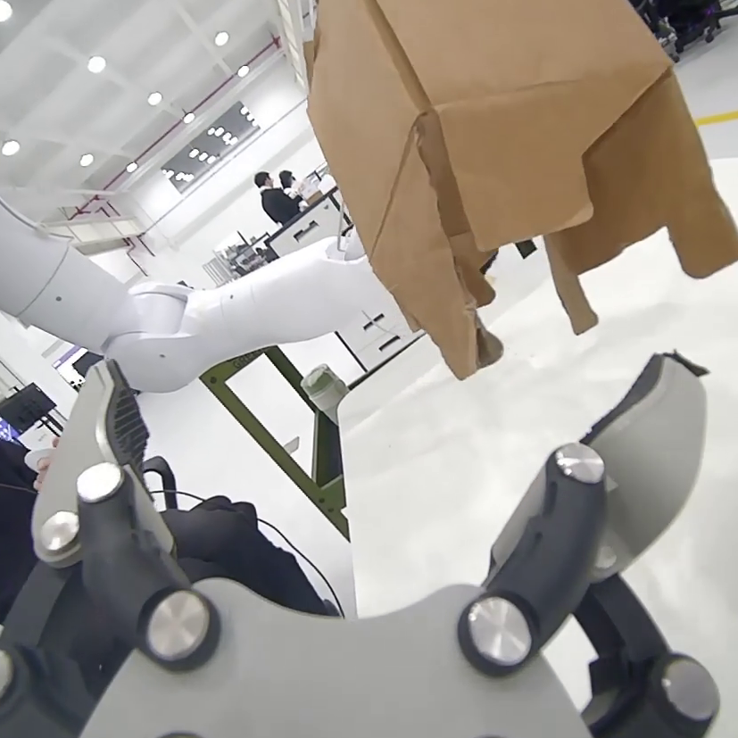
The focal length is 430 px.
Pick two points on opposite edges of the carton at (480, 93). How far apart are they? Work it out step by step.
Actual size: about 11.0 cm
Edges: (326, 159), (644, 25)
Size in pixels = sqrt((644 - 326)^2 + (159 - 25)^2) = 345 px
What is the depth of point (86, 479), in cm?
7.9
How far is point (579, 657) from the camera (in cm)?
21.2
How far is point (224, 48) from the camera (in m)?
5.911
